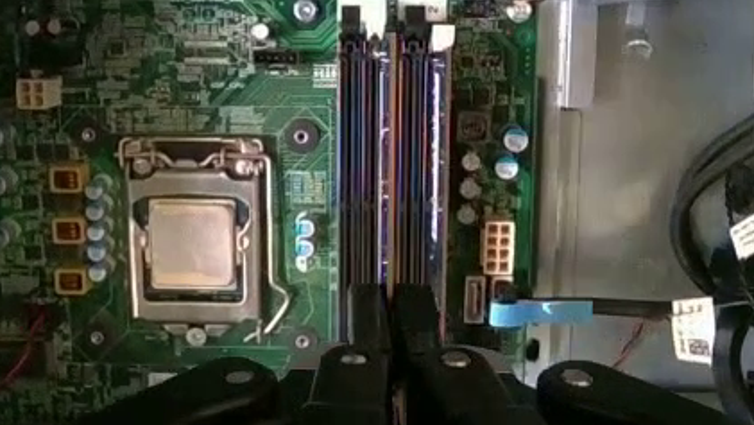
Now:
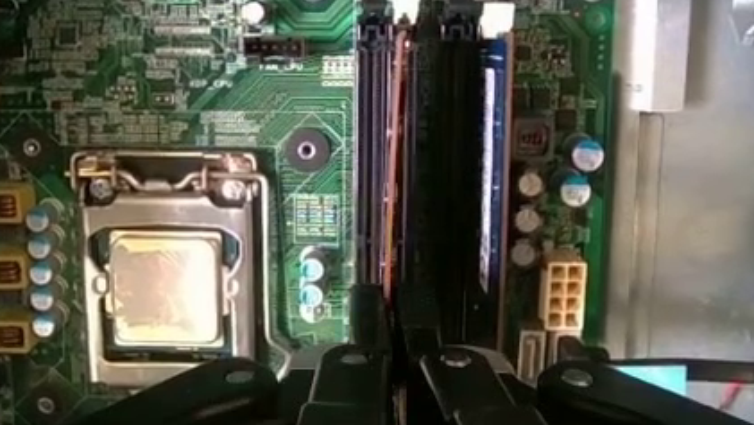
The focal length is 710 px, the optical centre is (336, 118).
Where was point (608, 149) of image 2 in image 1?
[534, 136]
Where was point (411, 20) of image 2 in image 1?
[379, 37]
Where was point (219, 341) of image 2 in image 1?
[233, 285]
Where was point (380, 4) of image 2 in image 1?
[356, 25]
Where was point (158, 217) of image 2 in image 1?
[186, 188]
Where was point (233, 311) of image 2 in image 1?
[244, 261]
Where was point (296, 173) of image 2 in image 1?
[293, 154]
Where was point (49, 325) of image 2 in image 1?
[101, 272]
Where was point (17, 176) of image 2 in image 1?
[76, 157]
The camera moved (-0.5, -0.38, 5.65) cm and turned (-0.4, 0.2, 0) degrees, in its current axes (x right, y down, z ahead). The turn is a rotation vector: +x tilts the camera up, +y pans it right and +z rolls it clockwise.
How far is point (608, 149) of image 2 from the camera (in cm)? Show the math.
In image 1: (534, 136)
Lens distortion: small
Corrected for the turn = (534, 136) rotated by (0.4, -0.2, 0) degrees = (531, 131)
Shift in x = 531 - 608 = -77 px
Pixels from centre = 531 - 336 = 195 px
Depth = (focal length × move right - pixels from centre × move ahead) / shift = (710 × (-0.5) - 195 × 5.65) / (-77) = (-355 - 1101.75) / (-77) = -1456.75 / (-77) = 18.9 cm
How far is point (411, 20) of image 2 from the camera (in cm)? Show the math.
In image 1: (379, 37)
Lens distortion: small
Corrected for the turn = (379, 37) rotated by (0.4, -0.2, 0) degrees = (377, 32)
Shift in x = 377 - 411 = -34 px
Pixels from centre = 377 - 336 = 41 px
Depth = (focal length × move right - pixels from centre × move ahead) / shift = (710 × (-0.5) - 41 × 5.65) / (-34) = (-355 - 231.65) / (-34) = -586.65 / (-34) = 17.3 cm
